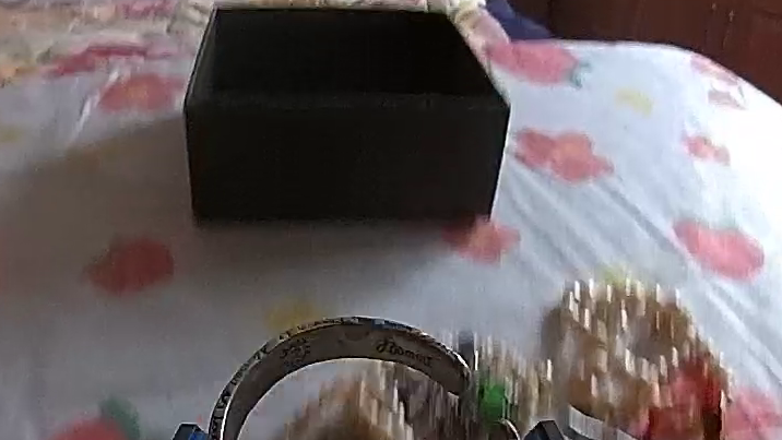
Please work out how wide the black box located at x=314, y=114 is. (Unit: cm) 12.4 cm, roughly.
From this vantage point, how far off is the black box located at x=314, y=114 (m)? About 0.247 m.
